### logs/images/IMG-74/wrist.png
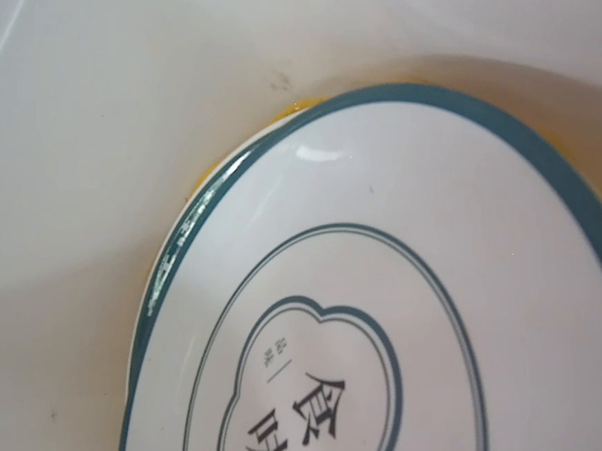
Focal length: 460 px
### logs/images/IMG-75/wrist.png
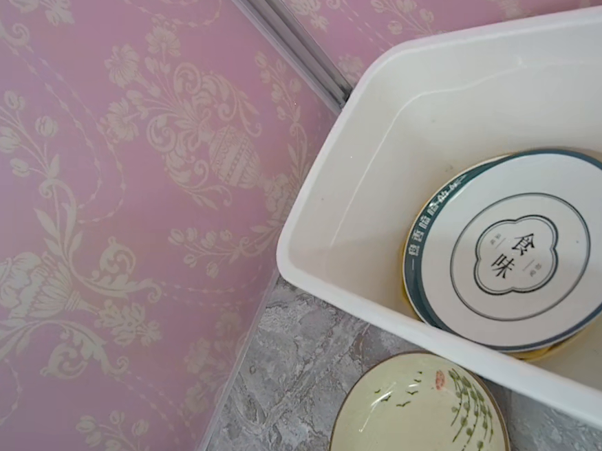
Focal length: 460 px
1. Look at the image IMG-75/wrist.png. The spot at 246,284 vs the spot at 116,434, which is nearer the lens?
The spot at 116,434.
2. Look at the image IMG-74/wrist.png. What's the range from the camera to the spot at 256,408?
141 millimeters.
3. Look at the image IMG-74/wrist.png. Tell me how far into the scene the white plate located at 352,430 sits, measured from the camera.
116 millimeters.
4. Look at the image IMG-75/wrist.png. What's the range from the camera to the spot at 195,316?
693 millimeters.
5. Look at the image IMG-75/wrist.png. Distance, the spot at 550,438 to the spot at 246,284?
488 millimeters.
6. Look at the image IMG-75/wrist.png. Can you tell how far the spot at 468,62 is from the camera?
391 millimeters.
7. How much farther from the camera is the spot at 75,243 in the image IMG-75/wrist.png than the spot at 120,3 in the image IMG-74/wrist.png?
420 millimeters.
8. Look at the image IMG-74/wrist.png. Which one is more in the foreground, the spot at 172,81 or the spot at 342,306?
The spot at 342,306.
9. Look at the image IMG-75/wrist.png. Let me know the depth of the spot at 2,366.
534 millimeters.
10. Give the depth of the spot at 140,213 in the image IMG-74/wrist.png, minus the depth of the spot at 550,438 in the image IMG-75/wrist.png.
-164 millimeters.
